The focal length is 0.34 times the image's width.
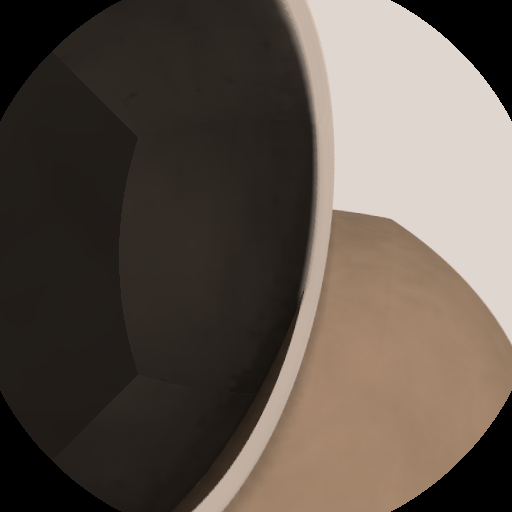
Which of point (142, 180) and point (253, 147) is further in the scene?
point (253, 147)

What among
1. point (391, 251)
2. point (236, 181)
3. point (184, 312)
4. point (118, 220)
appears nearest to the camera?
point (118, 220)

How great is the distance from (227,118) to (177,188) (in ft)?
0.262

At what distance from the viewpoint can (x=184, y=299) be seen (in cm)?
10.9

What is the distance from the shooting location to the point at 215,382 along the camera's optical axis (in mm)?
158

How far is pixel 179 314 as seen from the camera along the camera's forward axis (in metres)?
0.105

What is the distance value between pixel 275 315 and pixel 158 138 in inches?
13.95

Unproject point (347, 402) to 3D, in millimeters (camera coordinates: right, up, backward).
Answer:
(241, -386, -298)

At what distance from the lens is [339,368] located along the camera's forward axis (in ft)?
1.333

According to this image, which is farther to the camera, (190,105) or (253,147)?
(253,147)

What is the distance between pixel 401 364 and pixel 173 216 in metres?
0.700

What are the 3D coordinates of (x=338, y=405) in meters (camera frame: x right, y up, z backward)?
(0.214, -0.387, -0.297)

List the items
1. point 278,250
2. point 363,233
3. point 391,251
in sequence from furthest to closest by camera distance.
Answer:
point 363,233
point 391,251
point 278,250

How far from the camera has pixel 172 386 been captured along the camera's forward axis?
0.098 m

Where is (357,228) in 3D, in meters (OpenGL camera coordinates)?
(1.265, 0.343, -1.904)

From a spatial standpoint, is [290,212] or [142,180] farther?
[290,212]

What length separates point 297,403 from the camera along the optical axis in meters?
0.325

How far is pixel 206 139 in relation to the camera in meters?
0.098

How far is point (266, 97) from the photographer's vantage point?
160 mm

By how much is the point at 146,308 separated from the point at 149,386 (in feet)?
0.195

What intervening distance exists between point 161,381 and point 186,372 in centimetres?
2.8

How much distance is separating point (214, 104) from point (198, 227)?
9.6cm

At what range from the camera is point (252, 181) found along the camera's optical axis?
17.0cm
